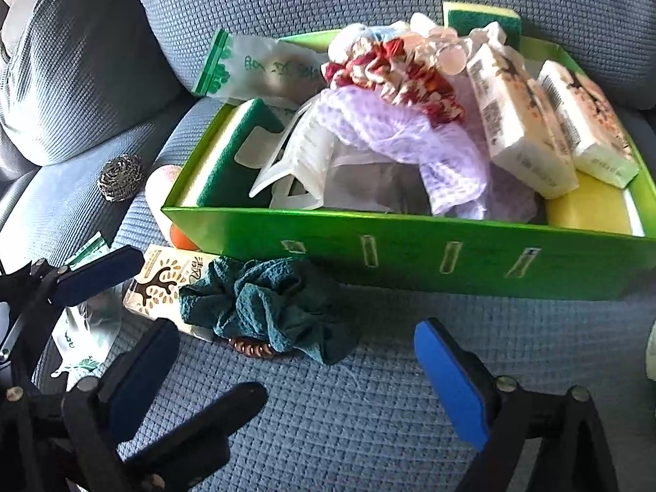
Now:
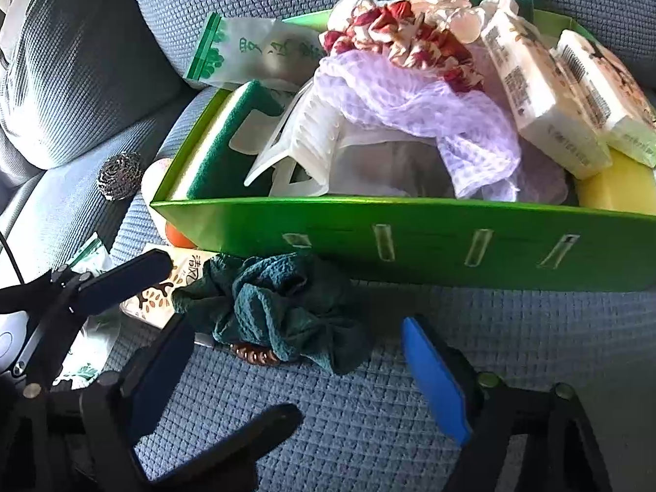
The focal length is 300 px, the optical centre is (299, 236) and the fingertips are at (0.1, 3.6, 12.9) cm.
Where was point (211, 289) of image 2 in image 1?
[214, 287]
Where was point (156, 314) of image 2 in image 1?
[160, 310]
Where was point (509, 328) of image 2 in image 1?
[480, 330]
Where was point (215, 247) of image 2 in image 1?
[217, 250]
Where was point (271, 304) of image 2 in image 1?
[270, 301]
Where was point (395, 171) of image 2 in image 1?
[381, 188]
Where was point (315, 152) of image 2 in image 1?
[312, 170]
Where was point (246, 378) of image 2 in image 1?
[242, 369]
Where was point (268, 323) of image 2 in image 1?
[267, 318]
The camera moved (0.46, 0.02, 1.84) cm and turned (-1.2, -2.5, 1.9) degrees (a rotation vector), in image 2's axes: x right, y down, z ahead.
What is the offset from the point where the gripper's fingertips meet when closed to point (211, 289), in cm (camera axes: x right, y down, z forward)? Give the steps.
Match in image 1: (214, 287)
Lens distortion: small
Corrected for the turn = (214, 287) rotated by (1.2, 2.5, -1.9) degrees = (230, 283)
Shift in x = 230 - 211 = 19 px
Pixels from centre = 230 - 299 = -69 px
Depth = (focal length * move right - pixels from centre * move ahead) / shift = (300 * 0.46 - (-69) * 1.84) / 19 = (138 - (-126.96)) / 19 = 264.96 / 19 = 13.9 cm
Right of the camera: about -4.3 cm
Down from the camera: about 2.5 cm
Offset = (right, down, depth) - fingertips = (-4.3, 2.5, 13.9) - (0.1, 3.6, 12.9) = (-4.4, -1.1, 1.0) cm
Between the fingers? maybe
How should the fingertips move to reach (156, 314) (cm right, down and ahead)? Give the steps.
Match in image 1: (160, 310)
Lens distortion: large, but it has little effect on this depth
Corrected for the turn = (160, 310) rotated by (1.2, 2.5, -1.9) degrees = (179, 306)
Shift in x = 179 - 156 = 23 px
Pixels from centre = 179 - 299 = -120 px
Depth = (focal length * move right - pixels from centre * move ahead) / shift = (300 * 0.46 - (-120) * 1.84) / 23 = (138 - (-220.8)) / 23 = 358.8 / 23 = 15.6 cm
Right of the camera: about -8.3 cm
Down from the camera: about 4.5 cm
Offset = (right, down, depth) - fingertips = (-8.3, 4.5, 15.6) - (0.1, 3.6, 12.9) = (-8.4, 0.9, 2.7) cm
Between the fingers? no
